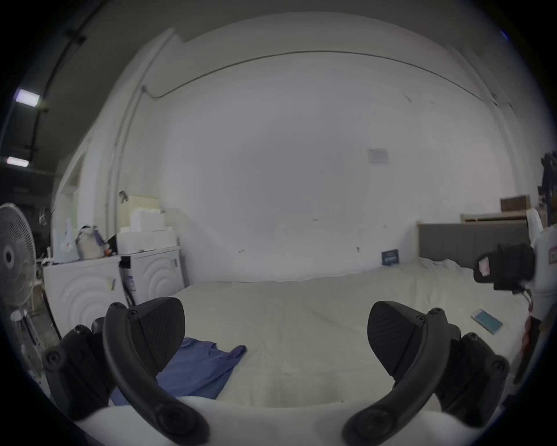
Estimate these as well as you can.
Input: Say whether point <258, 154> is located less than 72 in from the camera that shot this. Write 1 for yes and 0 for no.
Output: 1
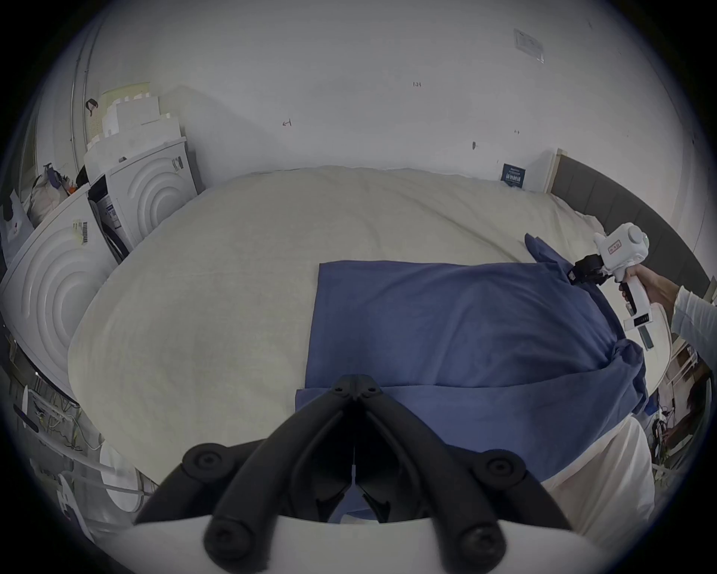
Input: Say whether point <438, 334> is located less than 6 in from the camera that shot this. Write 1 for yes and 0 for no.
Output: 0
